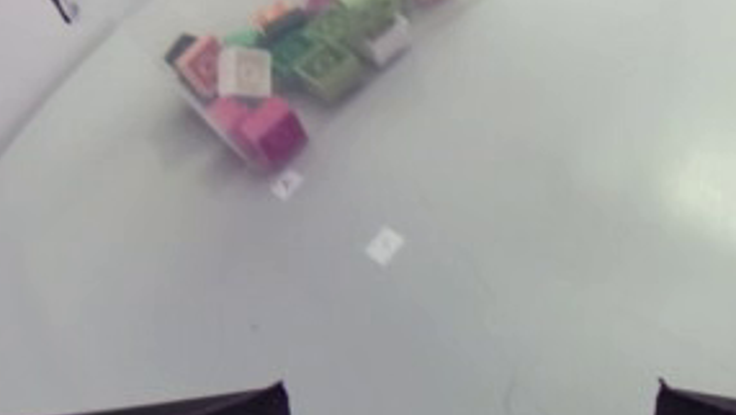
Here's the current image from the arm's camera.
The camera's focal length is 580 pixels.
Question: Which has the larger distance to the camera, the surface at <371, 127> or the surface at <552, 344>?
Answer: the surface at <371, 127>

Question: Which has the larger distance to the camera, the surface at <330, 19> or the surface at <706, 344>?
Answer: the surface at <330, 19>

Question: Say whether the surface at <294, 96> is located less than 75 centimeters from the camera that shot this. Return a boolean.
Answer: true

